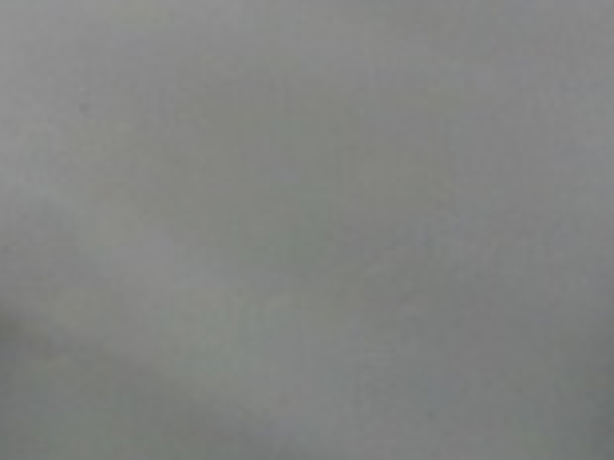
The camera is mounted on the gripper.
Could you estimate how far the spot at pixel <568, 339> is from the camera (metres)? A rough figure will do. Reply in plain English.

From the viewpoint of this photo, the spot at pixel <568, 339> is 0.10 m away.

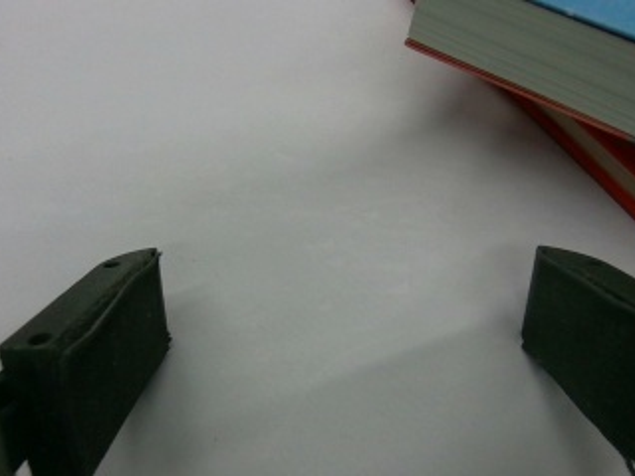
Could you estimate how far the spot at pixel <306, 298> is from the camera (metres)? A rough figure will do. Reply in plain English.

From the viewpoint of this photo, the spot at pixel <306, 298> is 0.10 m away.

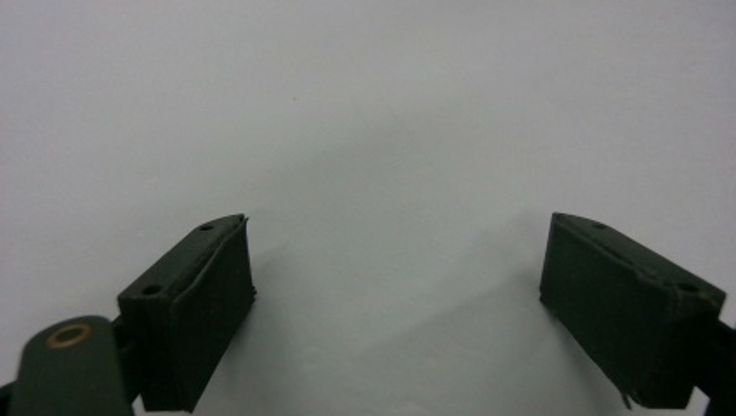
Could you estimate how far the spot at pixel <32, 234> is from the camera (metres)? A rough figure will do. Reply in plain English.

From the viewpoint of this photo, the spot at pixel <32, 234> is 0.11 m away.

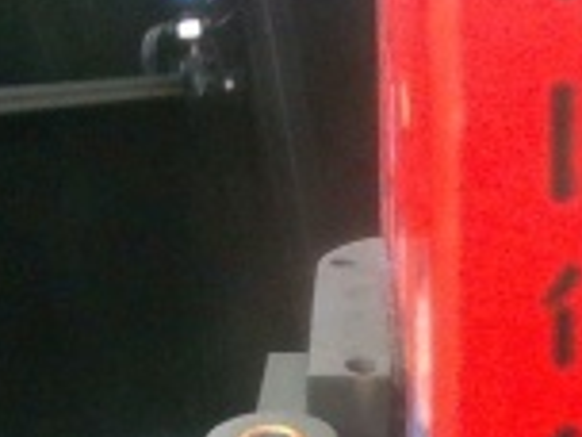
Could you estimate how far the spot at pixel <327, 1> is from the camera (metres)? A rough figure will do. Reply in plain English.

From the viewpoint of this photo, the spot at pixel <327, 1> is 1.70 m away.

